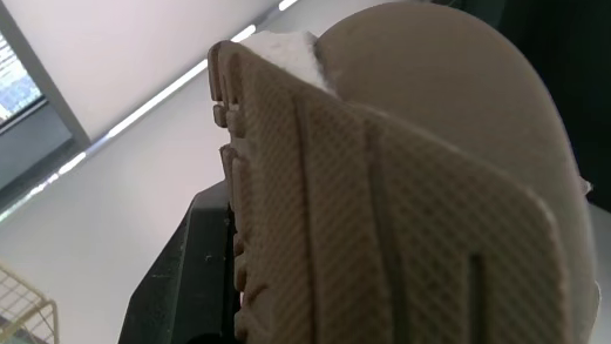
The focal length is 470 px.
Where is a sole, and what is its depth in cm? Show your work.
Pixel: (399, 268)
Endpoints: (235, 246), (556, 233)
Span in pixels = sqrt((556 - 235)^2 + (246 - 233)^2) = 321 px
Physical span ≈ 3.8 cm
Depth = focal length * physical span / span in pixels = 470 * 3.8 / 321 = 5.6 cm
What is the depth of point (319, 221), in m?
0.055
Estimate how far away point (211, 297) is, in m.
0.065
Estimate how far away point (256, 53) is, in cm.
6.6
